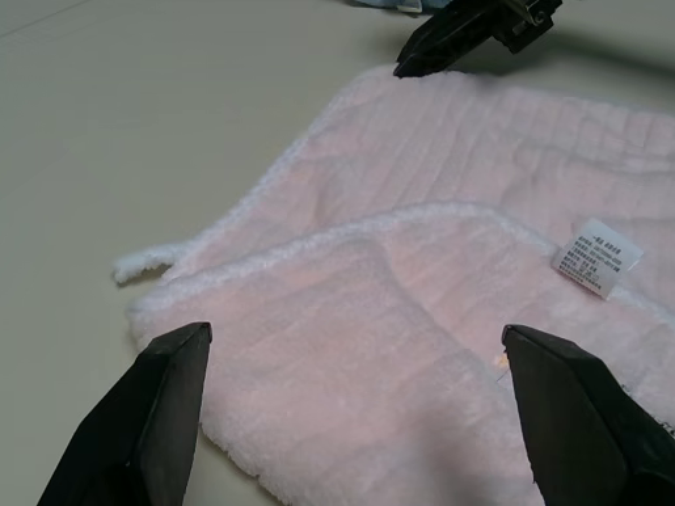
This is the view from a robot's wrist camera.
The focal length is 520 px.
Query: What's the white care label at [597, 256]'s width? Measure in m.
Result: It's about 0.026 m across.
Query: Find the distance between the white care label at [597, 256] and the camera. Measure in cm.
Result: 22.9 cm.
